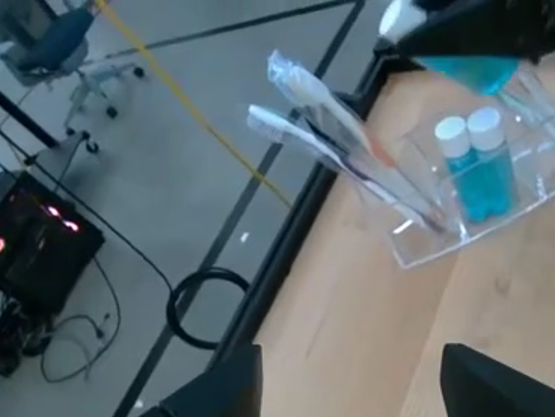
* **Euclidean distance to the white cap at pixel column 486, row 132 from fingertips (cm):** 28
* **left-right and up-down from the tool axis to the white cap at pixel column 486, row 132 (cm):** right 12, then up 3
